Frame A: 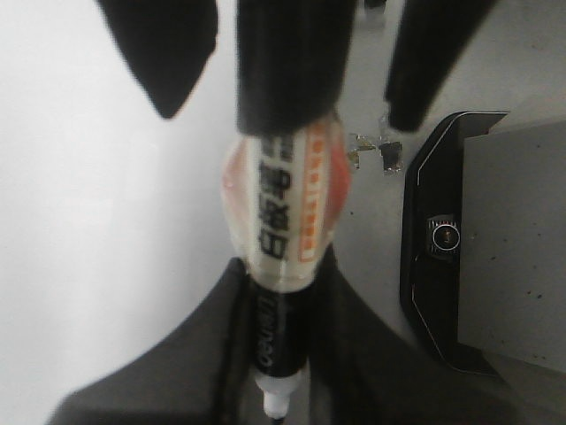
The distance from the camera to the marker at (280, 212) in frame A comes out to 9 centimetres.
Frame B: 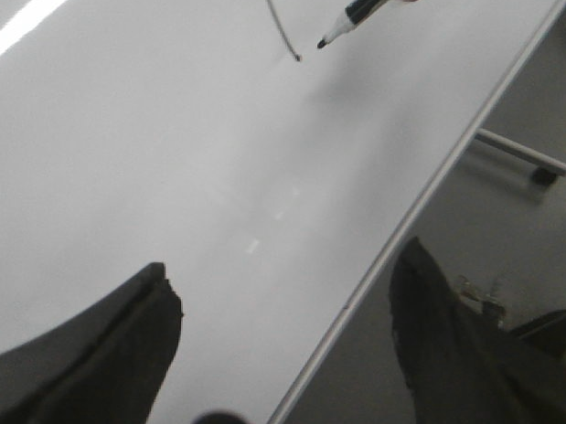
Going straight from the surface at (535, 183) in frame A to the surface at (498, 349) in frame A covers 26 centimetres.
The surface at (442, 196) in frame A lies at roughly 89 centimetres from the camera.
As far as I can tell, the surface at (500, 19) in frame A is 104 centimetres from the camera.
